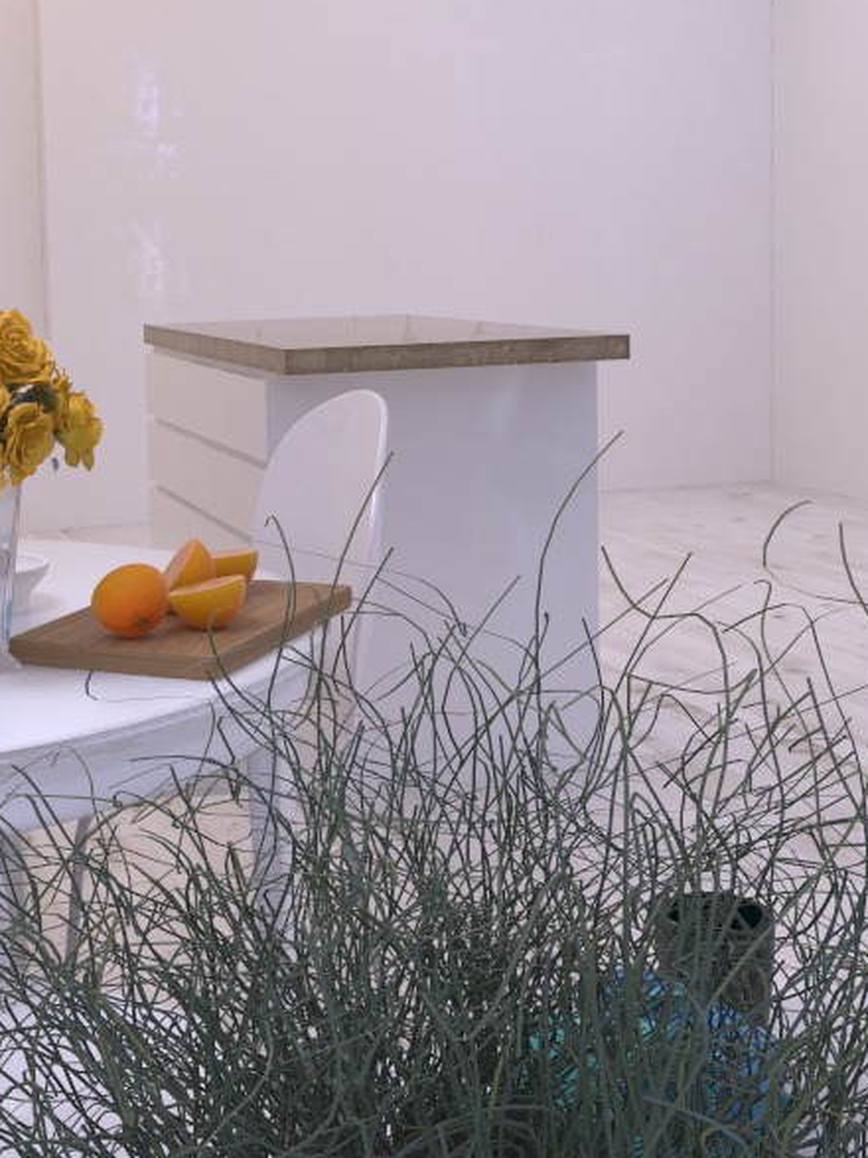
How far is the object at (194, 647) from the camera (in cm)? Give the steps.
Endpoints: (11, 654), (352, 599)
Physical size ≈ 35.3 cm
Size in pixels = √((352 − 11)² + (654 − 599)²) = 345 px
Focal length ≈ 1750 px
Depth = focal length × physical size ÷ size in pixels = 1750 × 35.3 ÷ 345 = 179.1 cm
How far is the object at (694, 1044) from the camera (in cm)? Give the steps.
Endpoints: (606, 1008), (767, 1008)
Physical size ≈ 7.3 cm
Size in pixels = 767 − 606 = 161 px
Depth = focal length × physical size ÷ size in pixels = 1750 × 7.3 ÷ 161 = 79.3 cm
